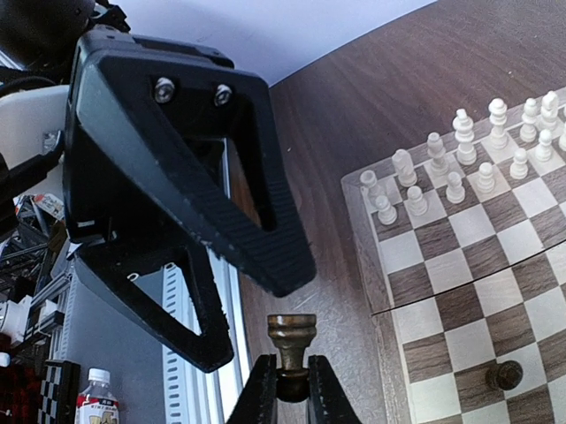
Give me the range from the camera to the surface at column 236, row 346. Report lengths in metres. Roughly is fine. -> 0.28 m.
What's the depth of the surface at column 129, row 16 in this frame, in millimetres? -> 432 mm.
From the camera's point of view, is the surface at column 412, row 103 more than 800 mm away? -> No.
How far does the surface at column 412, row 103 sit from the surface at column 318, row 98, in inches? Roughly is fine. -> 6 in.
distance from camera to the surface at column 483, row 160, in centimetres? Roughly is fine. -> 22 cm.
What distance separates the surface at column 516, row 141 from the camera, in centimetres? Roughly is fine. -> 21 cm.
